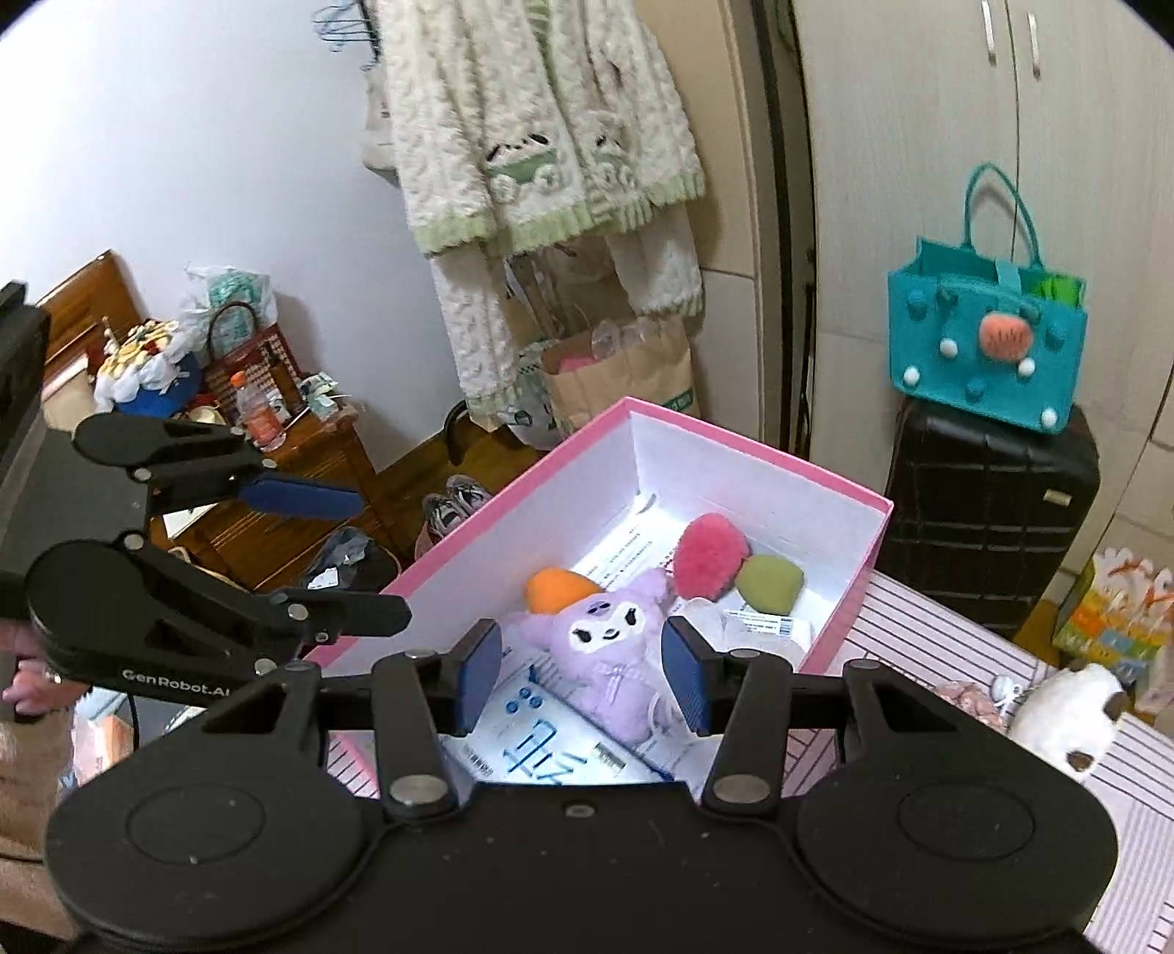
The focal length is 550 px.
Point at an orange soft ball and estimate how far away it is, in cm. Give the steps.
Location: (560, 589)
Endpoints: (525, 603), (582, 575)
Span in the image = sqrt((582 - 525)**2 + (603 - 575)**2) = 64 px
True span ~ 4.4 cm
Distance from the camera = focal length * true span / span in the image = 550 * 4.4 / 64 = 37.8 cm
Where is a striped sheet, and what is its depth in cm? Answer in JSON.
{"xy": [954, 639], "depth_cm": 31.3}
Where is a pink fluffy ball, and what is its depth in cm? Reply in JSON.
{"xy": [710, 556], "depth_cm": 36.5}
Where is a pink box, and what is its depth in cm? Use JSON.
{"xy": [749, 452], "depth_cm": 33.6}
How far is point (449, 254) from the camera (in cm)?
81.8
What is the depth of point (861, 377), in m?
0.929
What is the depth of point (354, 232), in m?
1.199
